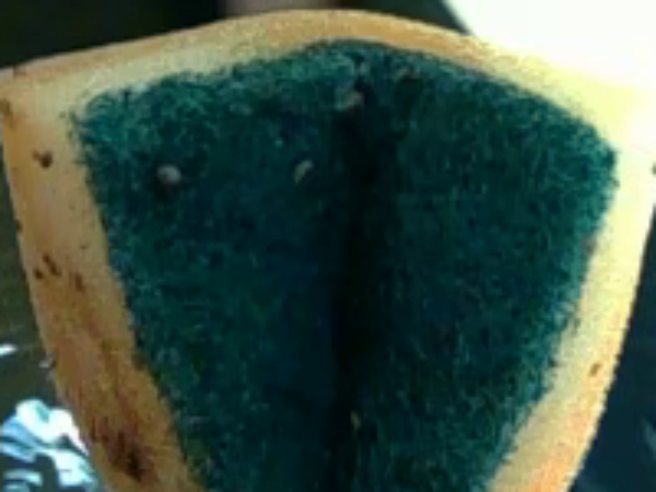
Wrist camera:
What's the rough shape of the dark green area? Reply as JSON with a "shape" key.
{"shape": "shield-like, wide at the top and narrowing toward the bottom"}
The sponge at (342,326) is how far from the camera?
8.0 centimetres
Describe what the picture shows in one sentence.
A close-up of a worn yellow-orange item with a dark green, scratchy-looking surface creased down the middle and a few small crumbs on it, against a dark background.
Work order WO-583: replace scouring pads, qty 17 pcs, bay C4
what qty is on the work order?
17 pcs
